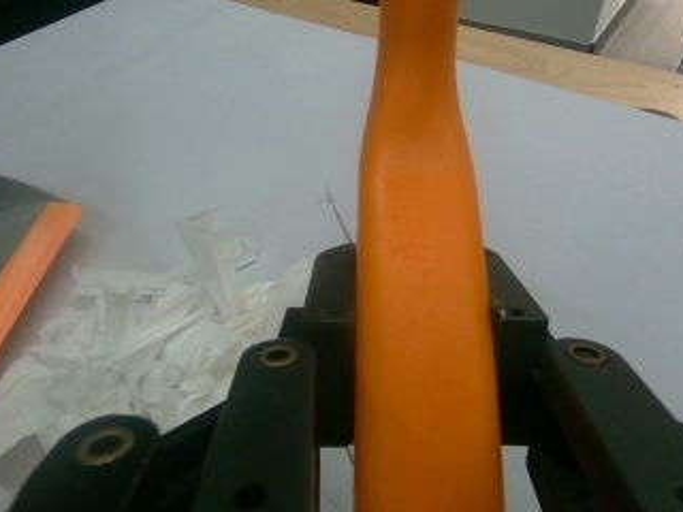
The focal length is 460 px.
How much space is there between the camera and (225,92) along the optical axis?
35.8cm

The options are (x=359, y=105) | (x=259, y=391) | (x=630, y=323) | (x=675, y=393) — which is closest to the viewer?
(x=259, y=391)

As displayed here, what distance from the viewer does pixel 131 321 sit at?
7.20 inches

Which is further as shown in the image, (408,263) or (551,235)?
(551,235)

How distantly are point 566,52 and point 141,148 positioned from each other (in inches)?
14.02

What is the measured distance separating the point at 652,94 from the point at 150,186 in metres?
0.368

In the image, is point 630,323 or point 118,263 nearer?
point 630,323

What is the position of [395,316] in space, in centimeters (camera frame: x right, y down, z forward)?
(0.9, 1.0, 7.8)

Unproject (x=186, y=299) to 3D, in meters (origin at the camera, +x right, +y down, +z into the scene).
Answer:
(-0.065, 0.018, 0.197)

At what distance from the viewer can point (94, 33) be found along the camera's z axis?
1.456ft

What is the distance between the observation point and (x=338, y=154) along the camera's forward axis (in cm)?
29.6

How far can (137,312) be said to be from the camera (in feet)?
0.618

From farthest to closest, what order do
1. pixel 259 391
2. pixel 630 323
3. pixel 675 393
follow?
pixel 630 323 → pixel 675 393 → pixel 259 391

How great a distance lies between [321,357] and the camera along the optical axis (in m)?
0.079

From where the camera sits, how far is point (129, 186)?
295 millimetres

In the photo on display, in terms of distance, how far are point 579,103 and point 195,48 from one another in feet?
1.039

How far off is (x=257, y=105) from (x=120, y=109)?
106 mm

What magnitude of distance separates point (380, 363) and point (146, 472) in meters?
0.037

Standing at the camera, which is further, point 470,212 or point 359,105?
point 359,105

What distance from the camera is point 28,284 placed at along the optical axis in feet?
0.732

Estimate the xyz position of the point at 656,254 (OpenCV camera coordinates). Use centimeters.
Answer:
(15.5, -0.1, 22.0)

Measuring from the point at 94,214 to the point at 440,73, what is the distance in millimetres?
250

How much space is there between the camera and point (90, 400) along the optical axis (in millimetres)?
159
